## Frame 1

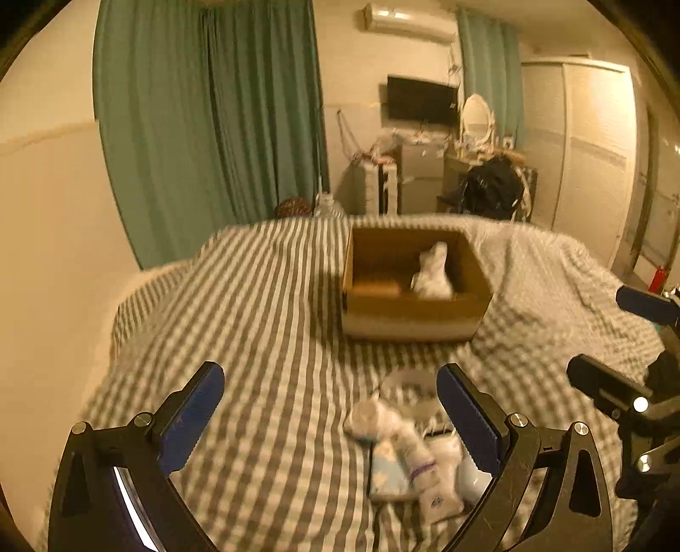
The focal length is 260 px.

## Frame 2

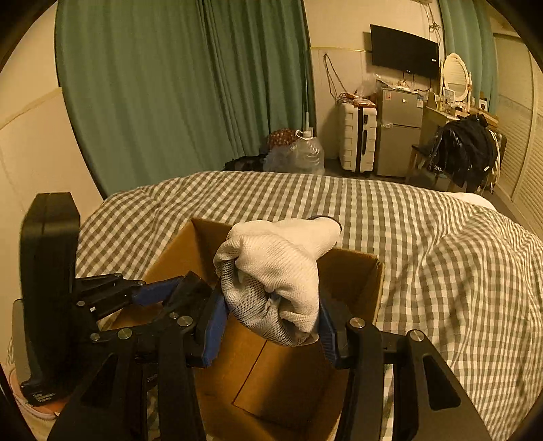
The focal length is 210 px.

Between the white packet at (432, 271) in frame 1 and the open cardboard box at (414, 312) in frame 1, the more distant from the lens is the white packet.
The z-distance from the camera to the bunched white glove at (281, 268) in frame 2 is 9.3 cm.
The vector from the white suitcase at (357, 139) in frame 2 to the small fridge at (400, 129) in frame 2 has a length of 38.6 cm.
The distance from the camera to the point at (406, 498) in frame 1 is 17.1 cm.
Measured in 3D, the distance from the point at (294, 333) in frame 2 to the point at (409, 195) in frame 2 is 35.3 cm.
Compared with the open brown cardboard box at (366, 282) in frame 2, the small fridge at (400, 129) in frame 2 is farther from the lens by 111.6 cm.
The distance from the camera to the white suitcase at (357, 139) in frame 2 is 143.0 cm.
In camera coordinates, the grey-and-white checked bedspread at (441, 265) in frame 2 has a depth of 20.9 cm.
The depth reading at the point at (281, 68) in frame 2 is 155.8 cm.
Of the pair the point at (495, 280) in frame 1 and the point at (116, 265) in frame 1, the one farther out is the point at (116, 265) in frame 1.
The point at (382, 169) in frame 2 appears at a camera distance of 155.2 cm.
